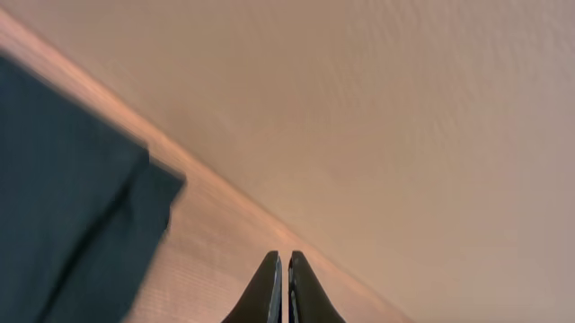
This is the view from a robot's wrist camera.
Prompt: Could you estimate how far pixel (526,237) is from the camera?
Response: 0.347 m

Prompt: Could you estimate how far pixel (437,264) is from the camera?
Response: 0.429 m

Prompt: Could you estimate how far pixel (558,29) is from the camera?
Response: 0.180 m

Prompt: Could you estimate how far pixel (95,285) is from the camera?
Response: 0.210 m

Prompt: Could you estimate how far pixel (453,97) is from the camera?
Response: 0.226 m

Prompt: Could you estimate how far pixel (398,231) is from the camera?
Response: 0.378 m

